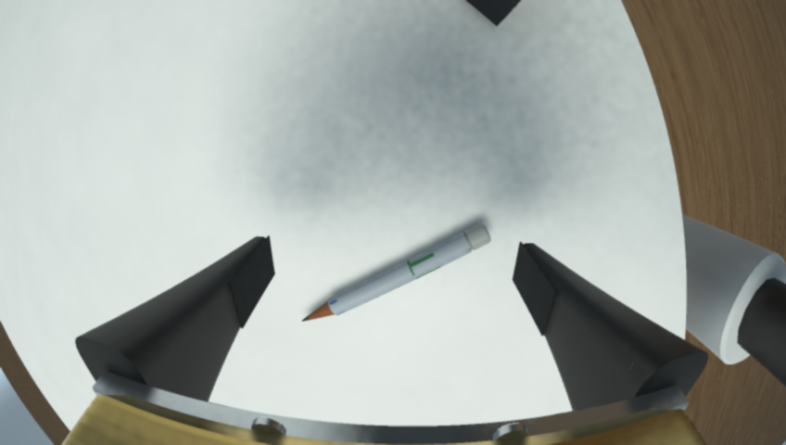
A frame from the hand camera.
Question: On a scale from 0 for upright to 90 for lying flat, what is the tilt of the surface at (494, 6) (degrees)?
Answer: Around 21 degrees.

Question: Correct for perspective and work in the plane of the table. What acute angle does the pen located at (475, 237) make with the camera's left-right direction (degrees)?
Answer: Around 29 degrees.

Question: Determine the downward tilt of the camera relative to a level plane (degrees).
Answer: Around 75 degrees.

